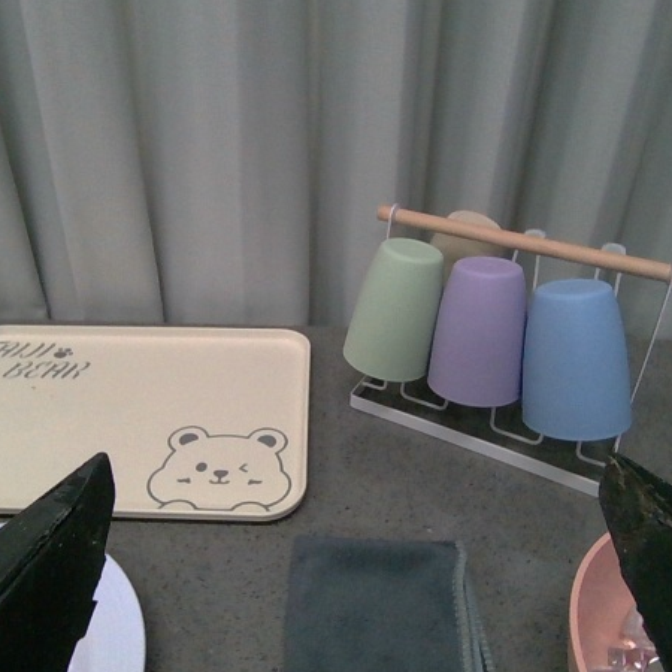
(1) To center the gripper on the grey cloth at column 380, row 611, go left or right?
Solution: For the grey cloth at column 380, row 611, it's right.
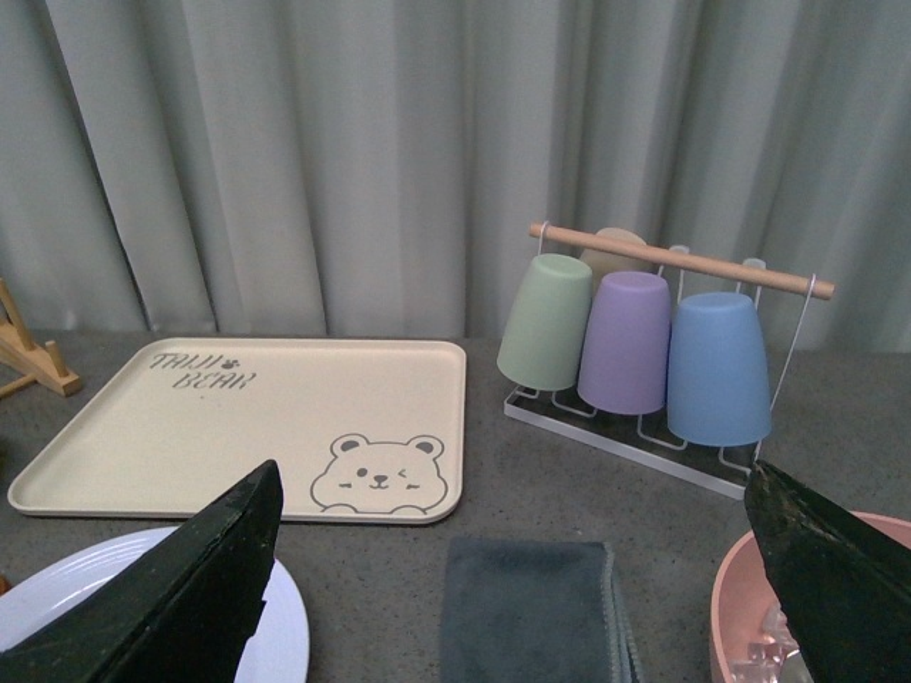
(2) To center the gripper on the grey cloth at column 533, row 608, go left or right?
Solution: For the grey cloth at column 533, row 608, it's right.
